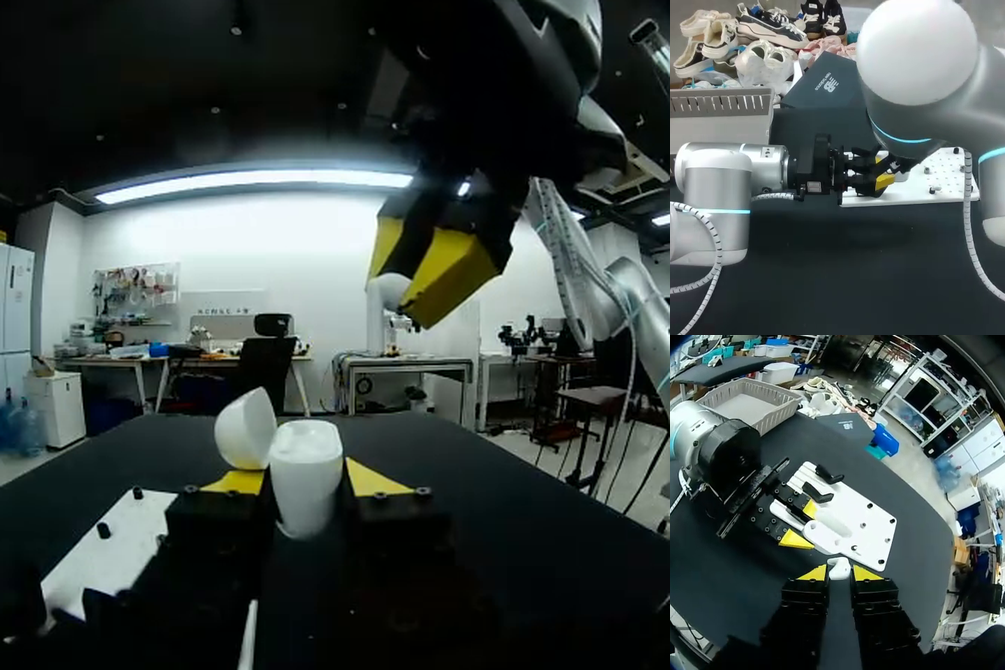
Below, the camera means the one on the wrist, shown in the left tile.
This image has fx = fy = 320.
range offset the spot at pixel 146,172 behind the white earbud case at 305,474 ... 2.63 meters
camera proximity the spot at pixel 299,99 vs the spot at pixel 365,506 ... The spot at pixel 365,506
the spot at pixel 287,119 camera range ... 2.70 meters
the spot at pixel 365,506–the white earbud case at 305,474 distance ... 0.02 meters
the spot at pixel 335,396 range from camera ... 3.02 meters
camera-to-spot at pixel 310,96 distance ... 2.45 meters
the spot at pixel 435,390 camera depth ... 3.24 meters
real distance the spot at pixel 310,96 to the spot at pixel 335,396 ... 2.97 meters
